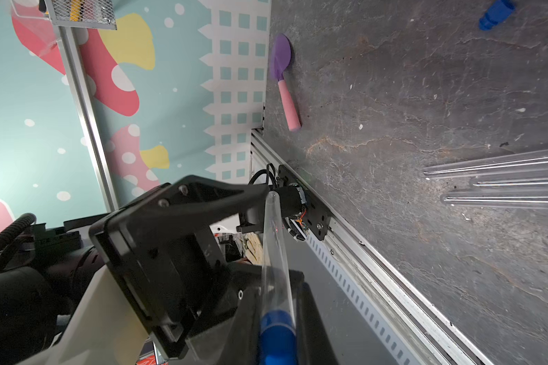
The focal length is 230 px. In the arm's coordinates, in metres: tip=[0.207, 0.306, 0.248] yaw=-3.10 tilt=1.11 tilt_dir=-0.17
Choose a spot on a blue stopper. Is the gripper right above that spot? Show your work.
Blue stopper: at (502, 7)
Going straight down, the gripper lands at: (527, 202)
Gap right in the picture ≈ -0.041 m
Gap up in the picture ≈ 0.146 m
Picture right, in the arm's axes = (cos(yaw), sin(yaw)) = (cos(-3.10), sin(-3.10)) = (-0.999, -0.042)
Picture up, in the arm's axes = (-sin(yaw), cos(yaw)) = (0.042, -0.999)
Move = gap right × picture right + gap up × picture up = -0.041 × (-0.999, -0.042) + 0.146 × (0.042, -0.999) = (0.047, -0.144) m
Target = tip + move = (0.207, 0.306) + (0.047, -0.144) = (0.254, 0.162) m
Distance to move = √(0.047² + (-0.144)²) = 0.151 m
Lined up (within 0.02 m)? 0.151 ≥ 0.02, so no
